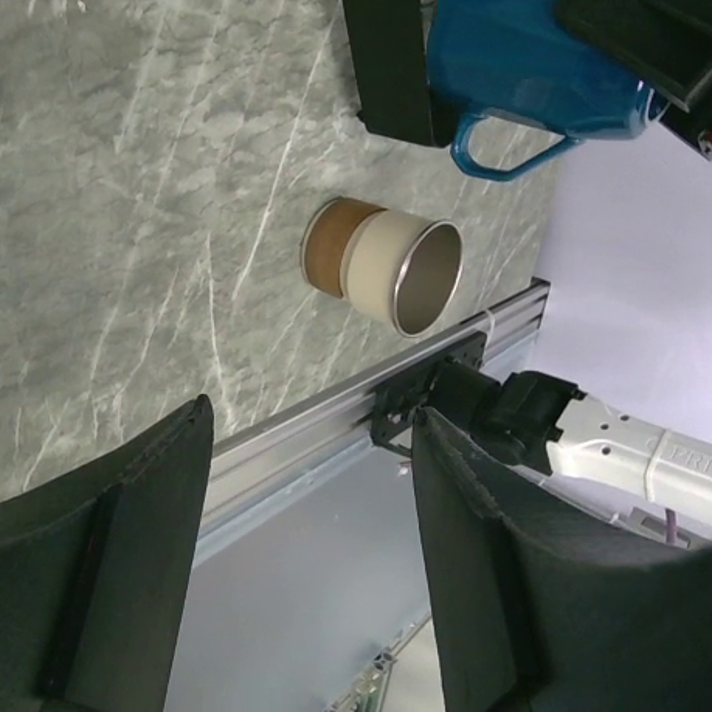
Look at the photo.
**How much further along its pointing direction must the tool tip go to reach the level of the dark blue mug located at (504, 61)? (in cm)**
Something like 21 centimeters.

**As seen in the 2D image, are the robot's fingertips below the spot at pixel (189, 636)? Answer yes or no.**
No.

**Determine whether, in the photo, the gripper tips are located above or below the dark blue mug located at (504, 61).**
The gripper tips appear below the dark blue mug located at (504, 61) in the photo.

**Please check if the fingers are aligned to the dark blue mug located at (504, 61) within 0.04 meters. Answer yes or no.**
no

